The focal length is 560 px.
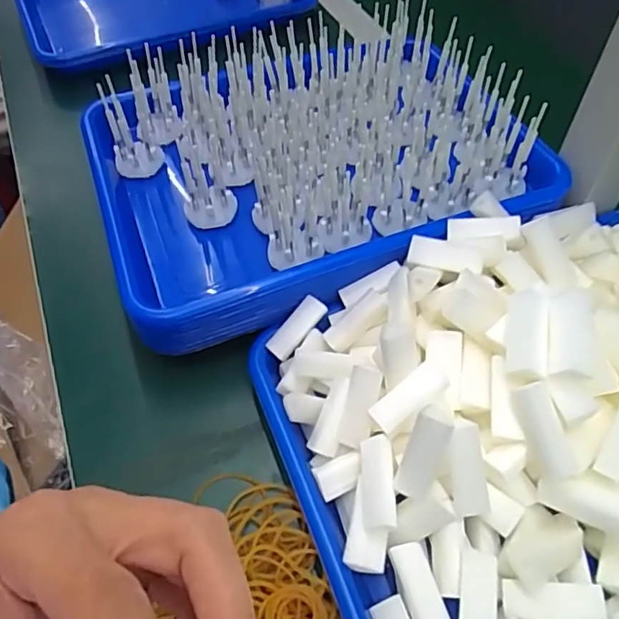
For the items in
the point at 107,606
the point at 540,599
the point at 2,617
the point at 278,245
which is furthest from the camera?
the point at 278,245

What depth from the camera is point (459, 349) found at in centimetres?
32.9

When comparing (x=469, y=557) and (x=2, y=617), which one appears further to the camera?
(x=469, y=557)

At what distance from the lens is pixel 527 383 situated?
0.975 feet

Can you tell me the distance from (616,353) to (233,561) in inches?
9.50

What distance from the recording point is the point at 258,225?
0.407 meters

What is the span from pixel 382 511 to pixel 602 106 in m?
0.300

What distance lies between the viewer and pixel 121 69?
58.7 centimetres

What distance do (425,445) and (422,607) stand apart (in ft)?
0.266

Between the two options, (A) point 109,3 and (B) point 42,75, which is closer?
(B) point 42,75

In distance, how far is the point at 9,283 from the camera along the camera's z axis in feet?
2.424

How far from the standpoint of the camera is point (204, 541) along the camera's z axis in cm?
16.4

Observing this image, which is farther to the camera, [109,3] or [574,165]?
[109,3]

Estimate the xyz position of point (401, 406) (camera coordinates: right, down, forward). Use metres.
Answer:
(0.049, 0.052, 0.306)

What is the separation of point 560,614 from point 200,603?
199 millimetres

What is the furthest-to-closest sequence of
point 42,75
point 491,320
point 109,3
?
point 109,3 → point 42,75 → point 491,320

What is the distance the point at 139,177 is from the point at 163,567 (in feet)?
1.142

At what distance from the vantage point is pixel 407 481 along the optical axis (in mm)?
290

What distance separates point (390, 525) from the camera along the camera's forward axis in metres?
0.285

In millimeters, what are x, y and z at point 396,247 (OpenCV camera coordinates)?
(57, -42, 371)

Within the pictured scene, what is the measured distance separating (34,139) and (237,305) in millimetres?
365

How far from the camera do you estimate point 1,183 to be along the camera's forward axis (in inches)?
40.88

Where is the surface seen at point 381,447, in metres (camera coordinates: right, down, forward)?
(0.038, 0.073, 0.304)
